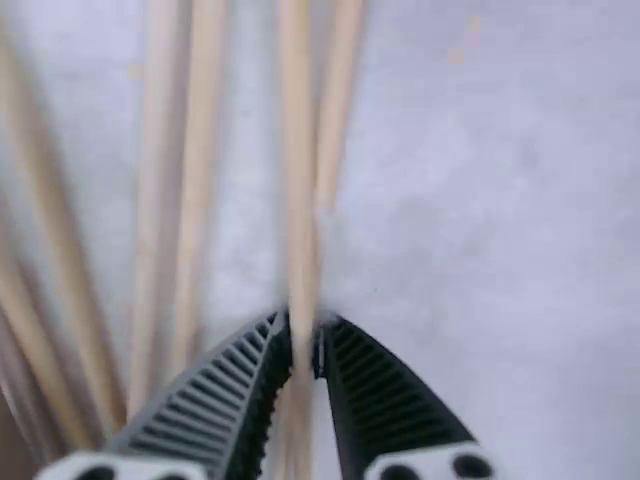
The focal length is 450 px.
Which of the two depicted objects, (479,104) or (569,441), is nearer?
(479,104)

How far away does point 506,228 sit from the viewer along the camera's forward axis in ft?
0.397

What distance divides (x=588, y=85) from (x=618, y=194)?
33 millimetres

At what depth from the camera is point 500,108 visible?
10.3cm

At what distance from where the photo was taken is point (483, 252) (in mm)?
125

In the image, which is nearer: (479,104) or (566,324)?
(479,104)

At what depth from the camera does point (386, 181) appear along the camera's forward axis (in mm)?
131

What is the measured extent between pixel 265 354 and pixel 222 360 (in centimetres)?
1.3

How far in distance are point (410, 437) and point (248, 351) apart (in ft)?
0.171

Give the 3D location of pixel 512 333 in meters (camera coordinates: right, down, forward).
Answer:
(0.063, 0.031, 0.142)

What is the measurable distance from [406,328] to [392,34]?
103 millimetres

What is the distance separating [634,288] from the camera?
0.438ft

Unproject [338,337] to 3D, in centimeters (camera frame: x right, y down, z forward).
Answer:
(0.9, 3.2, 14.3)

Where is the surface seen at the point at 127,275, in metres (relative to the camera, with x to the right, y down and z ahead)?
(-0.060, 0.013, 0.151)

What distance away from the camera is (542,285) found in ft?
0.432

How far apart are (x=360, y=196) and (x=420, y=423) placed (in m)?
0.062

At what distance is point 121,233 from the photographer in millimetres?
143

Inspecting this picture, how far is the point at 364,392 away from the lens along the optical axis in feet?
0.393

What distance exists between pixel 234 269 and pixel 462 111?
0.085 meters

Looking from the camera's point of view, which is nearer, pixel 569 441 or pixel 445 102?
pixel 445 102

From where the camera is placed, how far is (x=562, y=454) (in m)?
0.177
